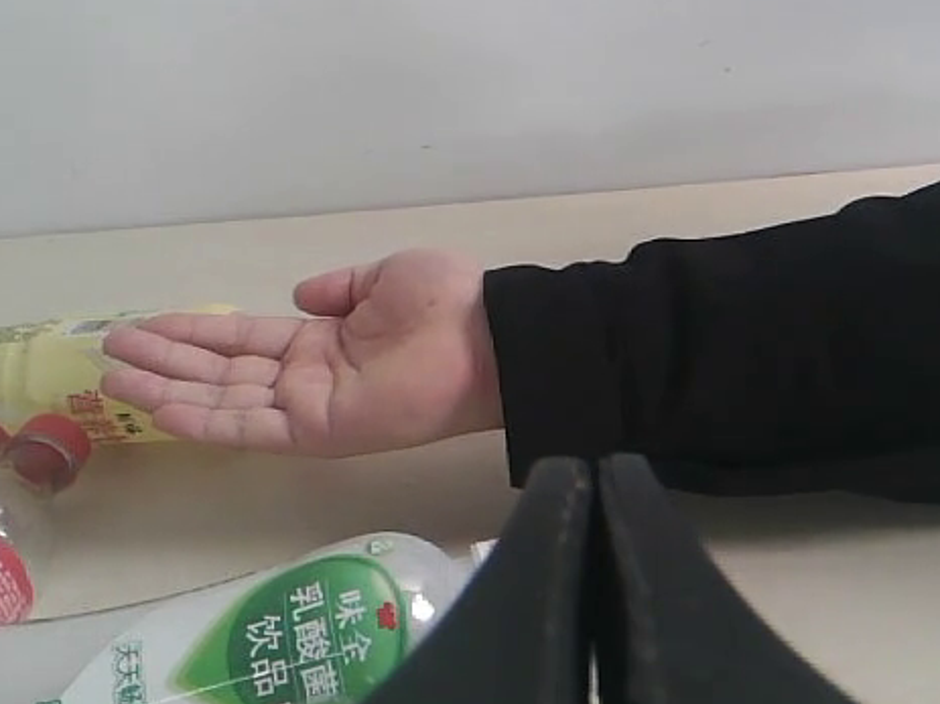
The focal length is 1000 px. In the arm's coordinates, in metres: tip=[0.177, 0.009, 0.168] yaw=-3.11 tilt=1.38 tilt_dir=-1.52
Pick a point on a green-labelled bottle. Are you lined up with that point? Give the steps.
Green-labelled bottle: pixel (240, 648)
Going straight down, the gripper lands: below the image
Gap right in the image: about -0.108 m
Gap up in the image: about 0.099 m
Image right, in the arm's axes = (cos(yaw), sin(yaw)) = (cos(-3.11), sin(-3.11)) = (-1.000, -0.032)
Image up, in the arm's axes = (-sin(yaw), cos(yaw)) = (0.032, -1.000)
Move = gap right * image right + gap up * image up = -0.108 * (-1.000, -0.032) + 0.099 * (0.032, -1.000) = (0.111, -0.096) m
Target = tip + move = (0.177, 0.009) + (0.111, -0.096) = (0.288, -0.087) m
Length of the move = sqrt(0.111^2 + (-0.096)^2) = 0.147 m
Lined up (within 0.02 m)? 0.147 >= 0.02, so no
